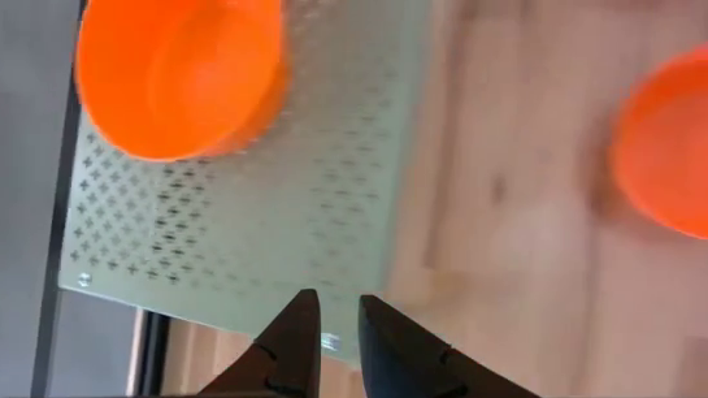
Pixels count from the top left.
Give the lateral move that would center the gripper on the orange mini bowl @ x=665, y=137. right: 23.9 centimeters
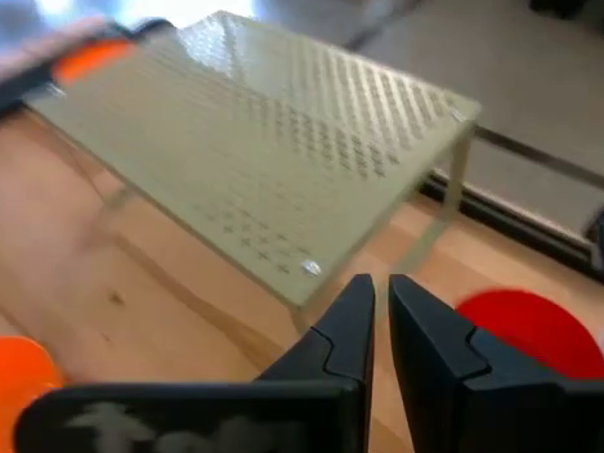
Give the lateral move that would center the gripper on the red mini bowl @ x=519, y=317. right: 12.6 centimeters
